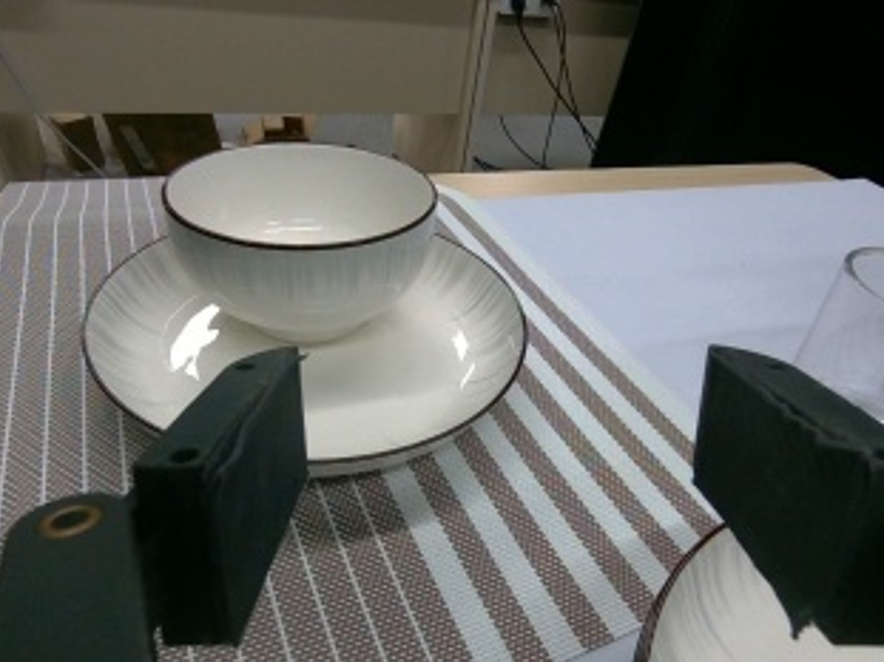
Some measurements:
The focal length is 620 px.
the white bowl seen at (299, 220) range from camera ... 310 mm
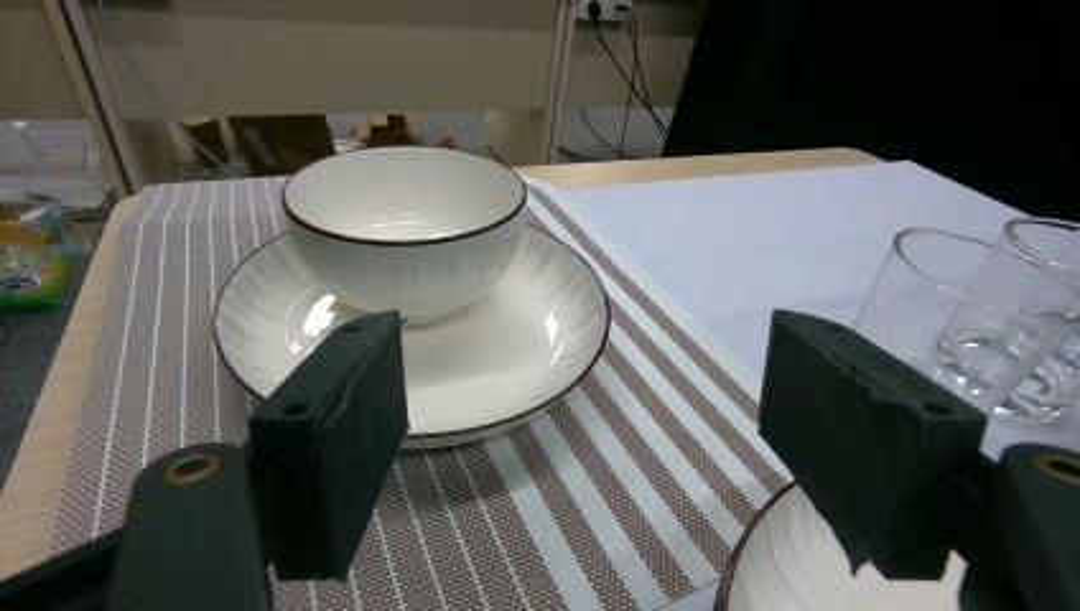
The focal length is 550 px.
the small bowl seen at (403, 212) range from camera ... 311 mm
